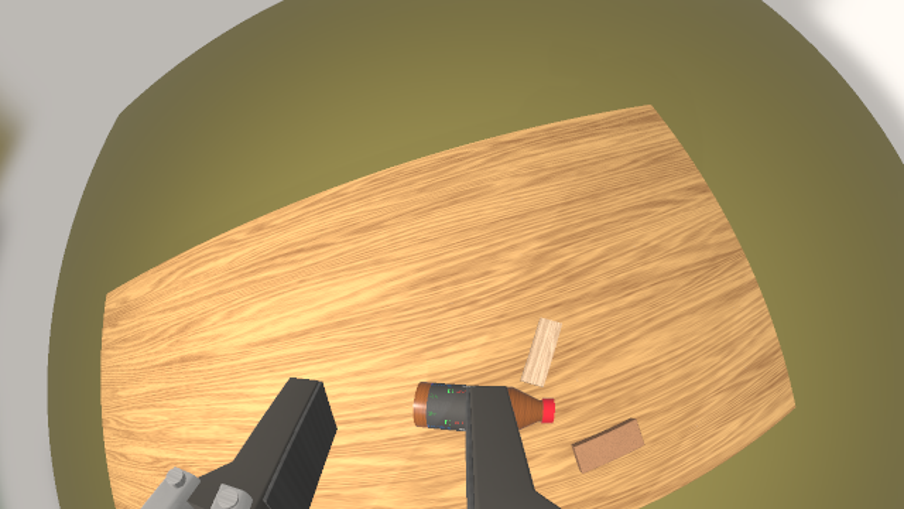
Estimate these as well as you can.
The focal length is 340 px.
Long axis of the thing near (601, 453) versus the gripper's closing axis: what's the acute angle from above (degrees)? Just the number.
17
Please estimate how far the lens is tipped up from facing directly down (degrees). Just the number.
24
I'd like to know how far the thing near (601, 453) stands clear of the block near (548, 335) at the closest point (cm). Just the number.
8
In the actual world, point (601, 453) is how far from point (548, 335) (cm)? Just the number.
16
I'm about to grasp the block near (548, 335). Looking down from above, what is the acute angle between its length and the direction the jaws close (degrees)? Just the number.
70
